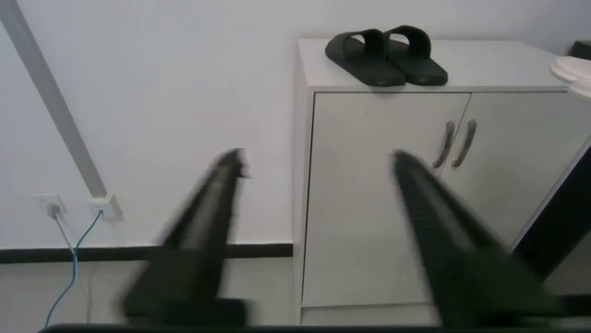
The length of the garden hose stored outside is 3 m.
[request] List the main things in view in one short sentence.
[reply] A white cabinet, black slippers, wall outlets, cables and dark gripper fingers are in view.
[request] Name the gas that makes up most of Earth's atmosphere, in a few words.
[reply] Nitrogen gas
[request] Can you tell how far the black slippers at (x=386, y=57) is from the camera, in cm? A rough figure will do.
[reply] 42
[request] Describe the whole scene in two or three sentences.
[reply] A white two-door cabinet stands against a plain white wall, with a pair of black slippers resting on top of it. To the left, cables are plugged into outlets low on the wall above a dark baseboard. The blurry dark fingers of a gripper reach into the view from below.
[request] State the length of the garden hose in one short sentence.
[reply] The garden hose is 3 m long.
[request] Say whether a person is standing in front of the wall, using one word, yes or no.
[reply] No
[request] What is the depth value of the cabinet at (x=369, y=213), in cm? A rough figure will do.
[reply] 50
